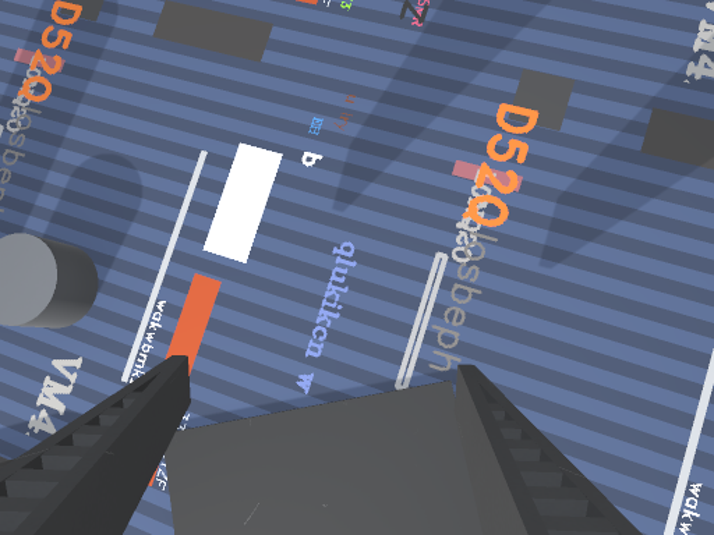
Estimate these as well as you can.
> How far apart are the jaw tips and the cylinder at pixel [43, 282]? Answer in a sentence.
It's 10 cm.
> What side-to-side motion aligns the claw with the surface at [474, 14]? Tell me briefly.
From here, 5 cm right.
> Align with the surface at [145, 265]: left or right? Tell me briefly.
Confirmed: left.
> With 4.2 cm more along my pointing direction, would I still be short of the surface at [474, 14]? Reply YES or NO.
YES
